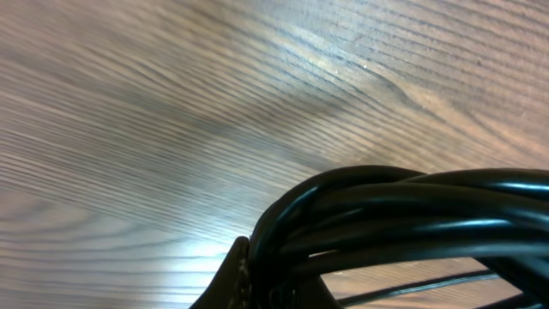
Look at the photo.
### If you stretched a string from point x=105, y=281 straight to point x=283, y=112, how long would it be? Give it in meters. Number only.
0.185

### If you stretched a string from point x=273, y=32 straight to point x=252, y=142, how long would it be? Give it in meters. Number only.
0.071

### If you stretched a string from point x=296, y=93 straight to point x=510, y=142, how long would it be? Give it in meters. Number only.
0.177

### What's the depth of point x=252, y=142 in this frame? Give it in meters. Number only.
0.190

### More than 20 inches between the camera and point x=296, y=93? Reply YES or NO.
NO.

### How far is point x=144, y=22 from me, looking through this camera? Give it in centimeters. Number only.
15.9

